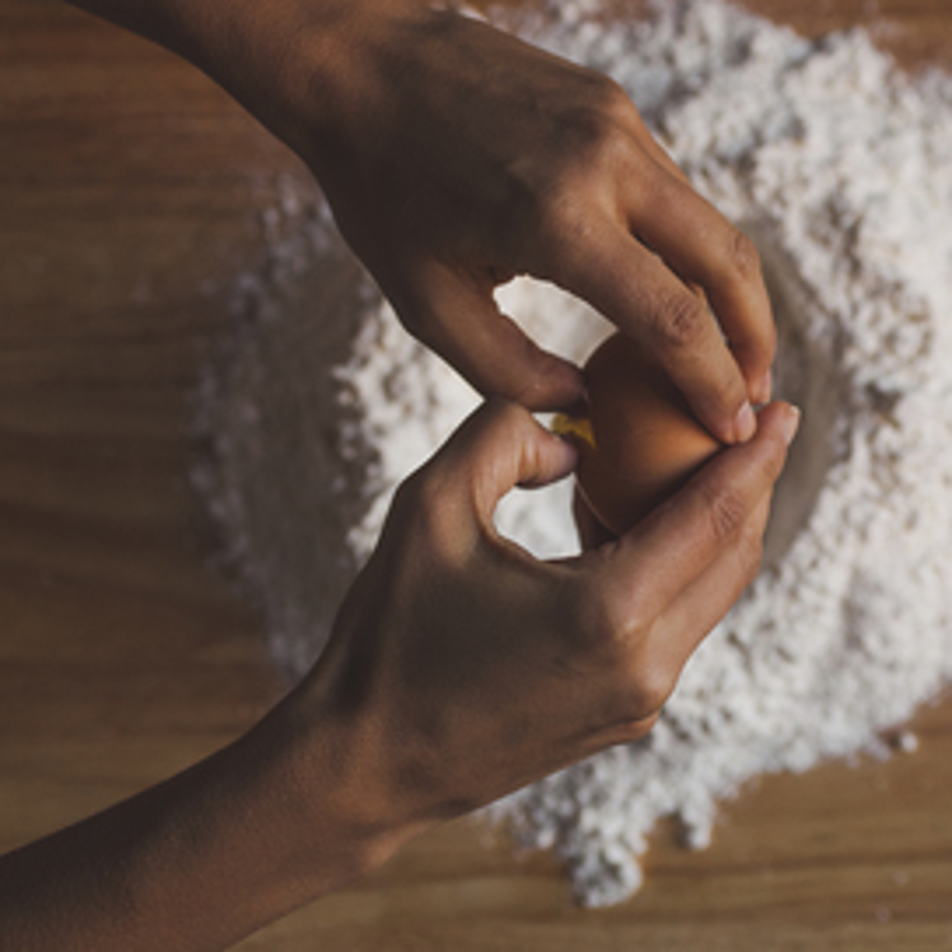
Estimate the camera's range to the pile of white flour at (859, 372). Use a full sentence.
Measured from the camera, the pile of white flour at (859, 372) is 57.3 cm away.
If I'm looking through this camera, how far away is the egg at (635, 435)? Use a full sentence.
From the lens, the egg at (635, 435) is about 48.2 cm away.
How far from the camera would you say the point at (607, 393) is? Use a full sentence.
By my estimate, the point at (607, 393) is 48.9 cm from the camera.
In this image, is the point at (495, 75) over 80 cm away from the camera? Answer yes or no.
no
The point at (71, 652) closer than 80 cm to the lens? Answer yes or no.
yes
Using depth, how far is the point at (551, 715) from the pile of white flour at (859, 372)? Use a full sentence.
In the real scene, the point at (551, 715) and the pile of white flour at (859, 372) are separated by 17.7 cm, point to point.
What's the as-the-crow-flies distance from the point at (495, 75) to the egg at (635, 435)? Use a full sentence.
Taking depth into account, the point at (495, 75) and the egg at (635, 435) are 10.1 cm apart.
